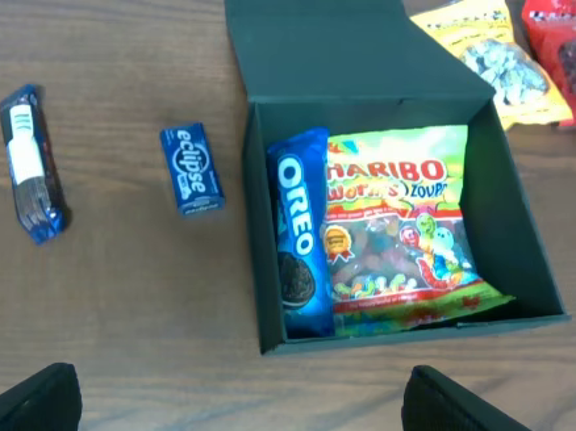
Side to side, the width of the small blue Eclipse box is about 3.5 cm.
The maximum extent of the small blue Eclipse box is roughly 7.8 cm.
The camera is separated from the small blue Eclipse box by 35.4 cm.
